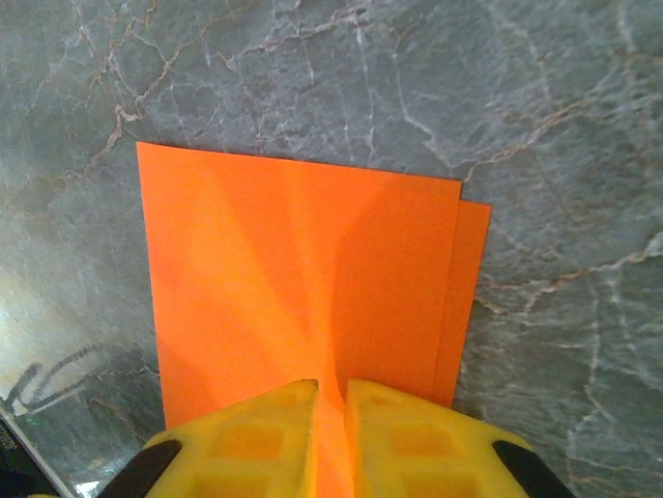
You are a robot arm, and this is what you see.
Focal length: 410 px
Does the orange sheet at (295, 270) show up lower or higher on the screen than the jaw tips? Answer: higher
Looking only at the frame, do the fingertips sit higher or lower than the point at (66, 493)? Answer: higher
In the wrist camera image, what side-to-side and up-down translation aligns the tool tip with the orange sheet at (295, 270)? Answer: 9 millimeters to the left and 27 millimeters up
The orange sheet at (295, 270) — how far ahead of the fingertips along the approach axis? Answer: around 11 millimeters
